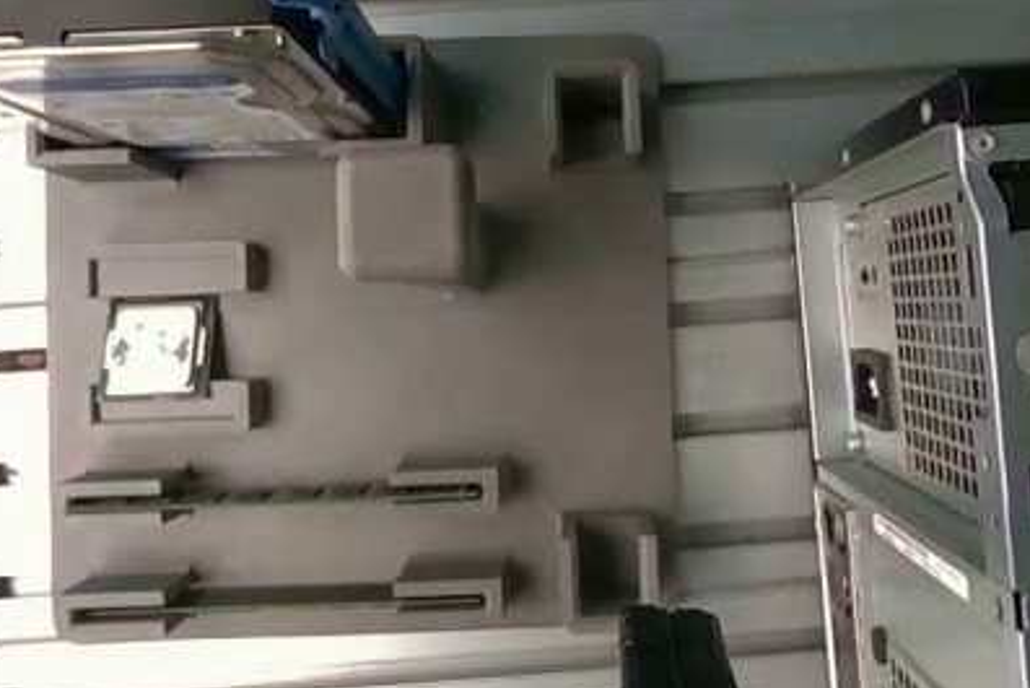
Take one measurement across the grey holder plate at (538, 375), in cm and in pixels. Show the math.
Real size ≈ 21.7 cm
Edges: (50, 345), (667, 329)
Size in the image = √((667 − 50)² + (345 − 329)²) = 617 px
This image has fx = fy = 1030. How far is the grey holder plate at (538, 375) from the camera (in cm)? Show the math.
Distance from the camera = focal length × real size / size in the image = 1030 × 21.7 / 617 = 36.2 cm
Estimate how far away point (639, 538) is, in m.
0.325
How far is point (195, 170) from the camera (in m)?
0.361
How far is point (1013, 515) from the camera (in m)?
0.196
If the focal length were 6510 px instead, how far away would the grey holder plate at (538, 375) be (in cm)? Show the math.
Distance from the camera = focal length × real size / size in the image = 6510 × 21.7 / 617 = 229.0 cm
